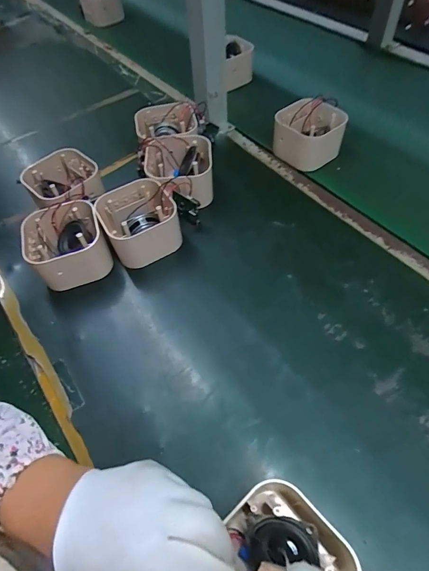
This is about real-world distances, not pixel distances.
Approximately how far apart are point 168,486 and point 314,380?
0.601ft

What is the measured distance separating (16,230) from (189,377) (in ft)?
1.113

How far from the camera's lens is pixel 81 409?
37.4 cm

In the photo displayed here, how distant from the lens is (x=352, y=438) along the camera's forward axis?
1.120 ft

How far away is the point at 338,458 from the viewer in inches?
13.13

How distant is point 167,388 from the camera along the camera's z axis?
14.97 inches

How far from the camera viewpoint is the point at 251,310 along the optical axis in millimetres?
427

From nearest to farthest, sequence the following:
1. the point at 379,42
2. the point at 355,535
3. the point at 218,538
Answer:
the point at 218,538, the point at 355,535, the point at 379,42

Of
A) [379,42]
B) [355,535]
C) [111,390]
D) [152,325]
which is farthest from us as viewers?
[379,42]

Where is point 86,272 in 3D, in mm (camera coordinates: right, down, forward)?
(-155, -15, 449)

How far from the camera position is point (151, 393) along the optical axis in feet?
1.236

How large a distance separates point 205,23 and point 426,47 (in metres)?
0.572

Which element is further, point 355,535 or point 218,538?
point 355,535

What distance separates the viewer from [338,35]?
82.3cm

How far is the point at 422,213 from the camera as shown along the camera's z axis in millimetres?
557

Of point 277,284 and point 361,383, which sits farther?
point 277,284

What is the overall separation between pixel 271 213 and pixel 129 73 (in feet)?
1.595

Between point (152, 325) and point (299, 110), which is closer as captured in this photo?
point (152, 325)

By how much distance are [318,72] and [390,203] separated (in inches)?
18.72

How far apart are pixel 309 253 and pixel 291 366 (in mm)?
149

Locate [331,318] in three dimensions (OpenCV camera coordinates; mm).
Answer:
(129, 37, 409)

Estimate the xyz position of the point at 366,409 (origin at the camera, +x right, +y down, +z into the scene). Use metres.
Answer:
(0.144, 0.118, 0.355)

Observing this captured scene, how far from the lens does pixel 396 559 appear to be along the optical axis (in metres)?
0.292
